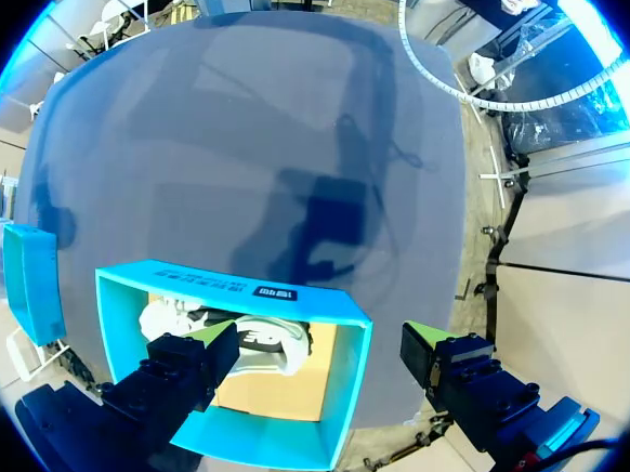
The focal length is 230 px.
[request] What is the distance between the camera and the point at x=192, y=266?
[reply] about 352 mm
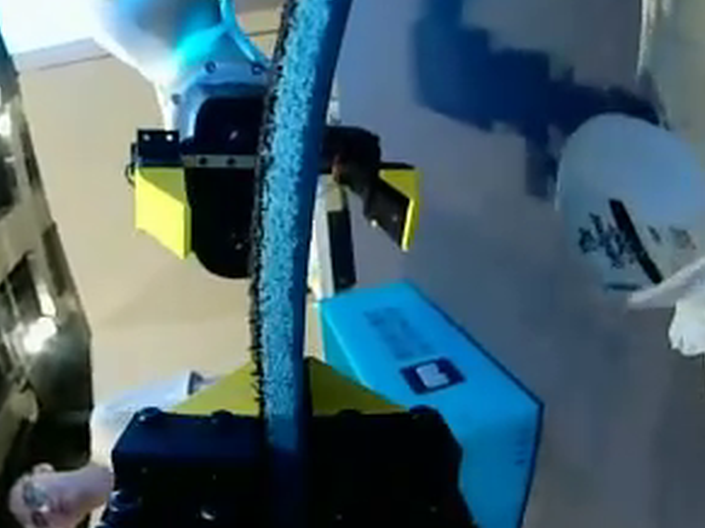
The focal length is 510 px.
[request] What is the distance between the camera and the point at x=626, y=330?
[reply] about 329 mm
